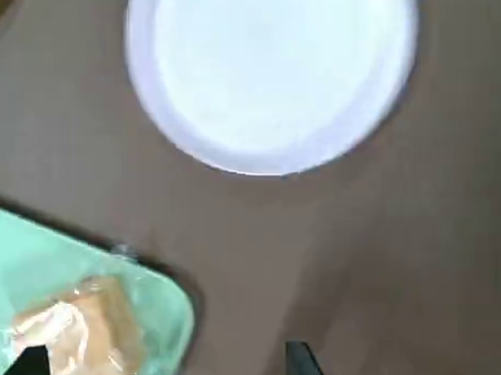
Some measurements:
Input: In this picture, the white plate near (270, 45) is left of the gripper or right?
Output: Right
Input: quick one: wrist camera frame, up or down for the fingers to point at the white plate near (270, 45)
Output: Up
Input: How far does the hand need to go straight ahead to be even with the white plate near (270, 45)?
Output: 15.5 cm
